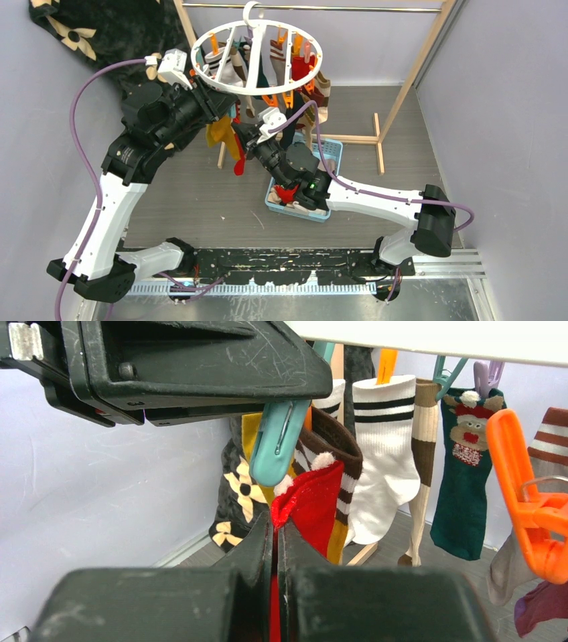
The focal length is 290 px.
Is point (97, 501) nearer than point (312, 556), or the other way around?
point (312, 556)

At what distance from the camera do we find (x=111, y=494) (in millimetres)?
572

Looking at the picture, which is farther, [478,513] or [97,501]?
[97,501]

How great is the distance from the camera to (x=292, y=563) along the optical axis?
0.084m

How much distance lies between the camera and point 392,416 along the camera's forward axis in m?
0.360

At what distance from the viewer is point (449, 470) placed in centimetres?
39.3

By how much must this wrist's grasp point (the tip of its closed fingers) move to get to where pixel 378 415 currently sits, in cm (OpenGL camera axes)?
(12.6, 10.5, -21.3)

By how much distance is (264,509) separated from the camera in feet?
1.997

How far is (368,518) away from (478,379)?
230 mm

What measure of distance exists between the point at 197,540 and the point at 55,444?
13.70 inches

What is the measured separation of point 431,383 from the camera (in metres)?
0.339

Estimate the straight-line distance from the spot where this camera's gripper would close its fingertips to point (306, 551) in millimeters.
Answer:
57

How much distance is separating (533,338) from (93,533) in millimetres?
675

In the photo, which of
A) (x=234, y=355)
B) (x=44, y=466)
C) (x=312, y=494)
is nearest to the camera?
(x=234, y=355)

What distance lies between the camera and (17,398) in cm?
43.1

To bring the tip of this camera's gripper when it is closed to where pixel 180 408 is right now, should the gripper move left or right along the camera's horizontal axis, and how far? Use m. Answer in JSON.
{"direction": "left", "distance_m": 0.042}

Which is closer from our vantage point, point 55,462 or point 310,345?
point 310,345

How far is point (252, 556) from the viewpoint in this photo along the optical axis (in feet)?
0.289

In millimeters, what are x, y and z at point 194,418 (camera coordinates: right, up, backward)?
(-41, 32, -139)

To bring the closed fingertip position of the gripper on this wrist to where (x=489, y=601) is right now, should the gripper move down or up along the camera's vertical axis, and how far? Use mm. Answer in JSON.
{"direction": "down", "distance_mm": 185}

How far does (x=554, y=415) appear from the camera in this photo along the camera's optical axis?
1.043 feet

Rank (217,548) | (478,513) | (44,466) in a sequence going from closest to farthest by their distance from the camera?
(478,513)
(44,466)
(217,548)

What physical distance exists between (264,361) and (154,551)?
0.672m

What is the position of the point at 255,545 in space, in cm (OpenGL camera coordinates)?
(-0.8, -2.0, -9.8)

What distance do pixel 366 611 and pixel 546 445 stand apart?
0.417 meters

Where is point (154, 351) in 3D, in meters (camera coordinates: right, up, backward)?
(-0.041, 0.043, -0.093)

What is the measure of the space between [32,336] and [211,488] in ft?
2.199
